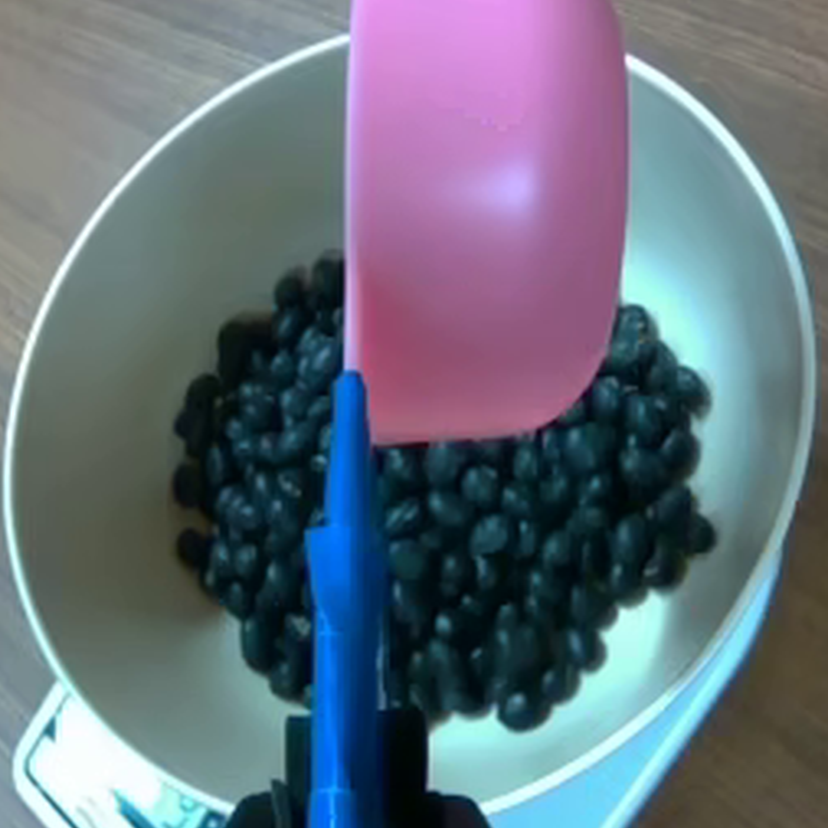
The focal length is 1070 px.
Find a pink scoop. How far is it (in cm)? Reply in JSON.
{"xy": [489, 106], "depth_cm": 13.4}
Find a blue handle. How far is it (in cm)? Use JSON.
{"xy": [345, 544], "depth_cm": 9.6}
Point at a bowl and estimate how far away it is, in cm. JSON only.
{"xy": [220, 214], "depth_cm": 26.1}
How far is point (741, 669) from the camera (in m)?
0.261
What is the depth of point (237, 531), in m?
0.261
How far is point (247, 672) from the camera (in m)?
0.252
